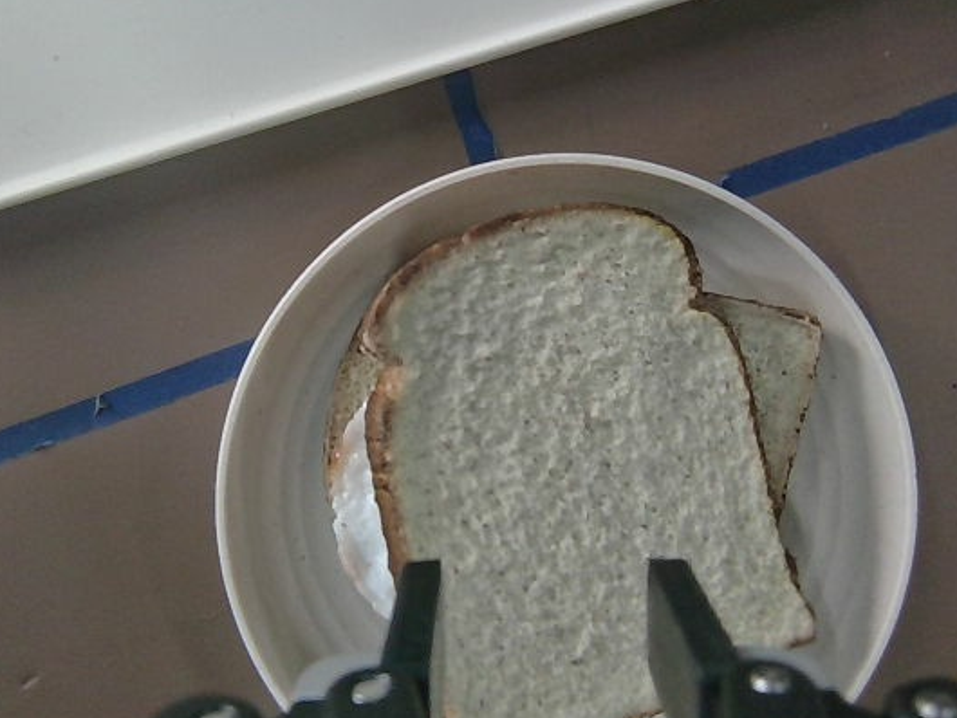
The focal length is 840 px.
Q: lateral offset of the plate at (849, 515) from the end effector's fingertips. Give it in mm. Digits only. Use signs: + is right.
97
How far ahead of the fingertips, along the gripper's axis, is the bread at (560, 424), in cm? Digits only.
6.5
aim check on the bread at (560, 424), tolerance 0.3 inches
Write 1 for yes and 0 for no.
0
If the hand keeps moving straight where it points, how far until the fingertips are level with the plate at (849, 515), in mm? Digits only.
89
